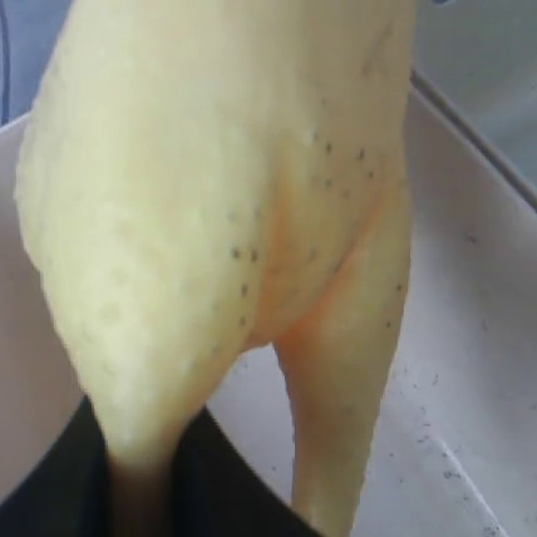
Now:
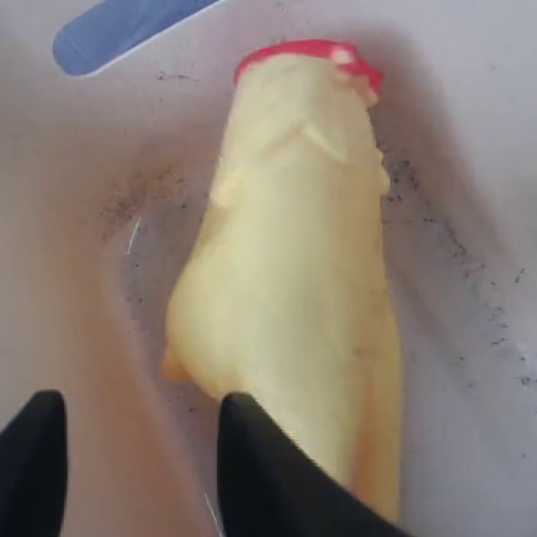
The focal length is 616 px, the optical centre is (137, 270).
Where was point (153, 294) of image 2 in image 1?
hidden
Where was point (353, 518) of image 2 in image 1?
on the gripper
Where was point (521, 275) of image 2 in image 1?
[436, 379]
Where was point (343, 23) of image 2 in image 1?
hidden
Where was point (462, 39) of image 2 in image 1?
hidden
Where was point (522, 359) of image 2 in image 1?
[444, 455]
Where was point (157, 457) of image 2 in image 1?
out of view
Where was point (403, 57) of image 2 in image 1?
hidden
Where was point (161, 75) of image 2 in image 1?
hidden
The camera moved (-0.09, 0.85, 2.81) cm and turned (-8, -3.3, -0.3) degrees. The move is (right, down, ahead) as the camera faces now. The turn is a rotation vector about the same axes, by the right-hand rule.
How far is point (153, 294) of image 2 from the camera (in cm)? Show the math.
In image 1: hidden, so can't triangulate
Depth by eye ≈ 29.0 cm
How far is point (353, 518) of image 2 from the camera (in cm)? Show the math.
In image 1: it moves with the camera, so can't triangulate
Depth by eye ≈ 7.6 cm
